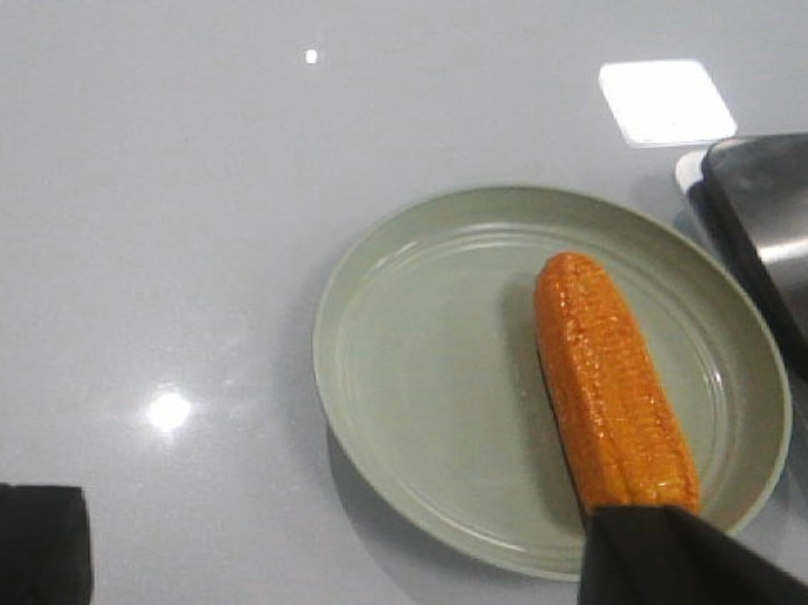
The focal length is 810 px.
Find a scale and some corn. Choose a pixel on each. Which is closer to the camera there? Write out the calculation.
Scale: at (785, 206), depth ~ 38.4 cm
Corn: at (622, 439), depth ~ 30.0 cm
Depths: 30.0 < 38.4
Closer: corn
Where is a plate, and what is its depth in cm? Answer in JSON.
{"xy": [426, 366], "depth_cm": 35.8}
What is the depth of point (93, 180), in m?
0.41
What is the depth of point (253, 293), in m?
0.38
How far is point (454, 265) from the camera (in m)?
0.39
